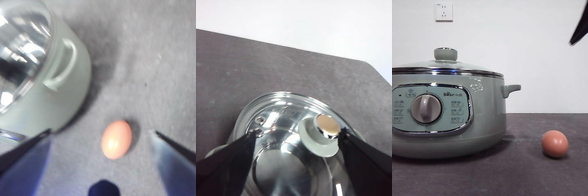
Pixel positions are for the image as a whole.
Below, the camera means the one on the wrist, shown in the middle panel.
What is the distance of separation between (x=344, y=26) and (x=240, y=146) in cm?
88.3

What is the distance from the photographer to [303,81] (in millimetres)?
682

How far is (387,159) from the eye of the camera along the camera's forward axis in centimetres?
8.7

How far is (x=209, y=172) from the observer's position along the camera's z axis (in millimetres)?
78

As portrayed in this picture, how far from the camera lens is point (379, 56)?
110.8 cm

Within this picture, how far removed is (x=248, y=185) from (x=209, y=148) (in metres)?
0.189

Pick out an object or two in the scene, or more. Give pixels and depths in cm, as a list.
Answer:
- knob (326,129): 25.4 cm
- lid (282,135): 38.2 cm

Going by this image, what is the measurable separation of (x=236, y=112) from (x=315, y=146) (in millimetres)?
268

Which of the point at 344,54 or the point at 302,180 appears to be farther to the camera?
the point at 344,54

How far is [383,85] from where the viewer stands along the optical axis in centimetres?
97.7

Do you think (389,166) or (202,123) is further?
(202,123)

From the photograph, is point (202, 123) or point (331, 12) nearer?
point (202, 123)

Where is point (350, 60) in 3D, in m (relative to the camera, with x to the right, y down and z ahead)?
(0.321, -0.212, 1.046)

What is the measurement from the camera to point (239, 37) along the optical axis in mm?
724

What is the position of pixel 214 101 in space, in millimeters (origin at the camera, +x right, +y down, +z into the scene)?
(-194, 9, 459)

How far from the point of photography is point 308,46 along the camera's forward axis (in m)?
0.879

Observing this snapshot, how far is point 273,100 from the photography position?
0.344m

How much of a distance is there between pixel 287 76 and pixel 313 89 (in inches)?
4.22
